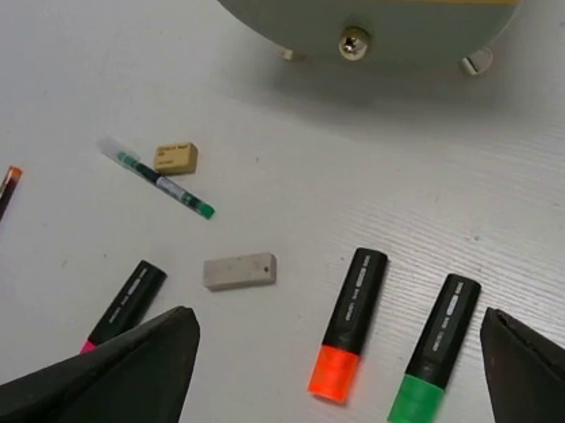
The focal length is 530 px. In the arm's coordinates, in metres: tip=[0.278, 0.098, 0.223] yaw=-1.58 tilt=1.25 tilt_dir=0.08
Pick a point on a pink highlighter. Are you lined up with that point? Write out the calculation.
Pink highlighter: at (131, 297)
Going straight down, the gripper lands at: (428, 396)
Gap right in the image ≈ -0.225 m
Gap up in the image ≈ 0.077 m
Image right, in the arm's axes = (cos(yaw), sin(yaw)) = (cos(-1.58), sin(-1.58)) = (-0.009, -1.000)
Image up, in the arm's axes = (-sin(yaw), cos(yaw)) = (1.000, -0.009)
Move = gap right * image right + gap up * image up = -0.225 * (-0.009, -1.000) + 0.077 * (1.000, -0.009) = (0.079, 0.224) m
Target = tip + move = (0.278, 0.098) + (0.079, 0.224) = (0.357, 0.322) m
Distance to move = sqrt(0.079^2 + 0.224^2) = 0.238 m
Lined up (within 0.02 m)? 0.238 >= 0.02, so no
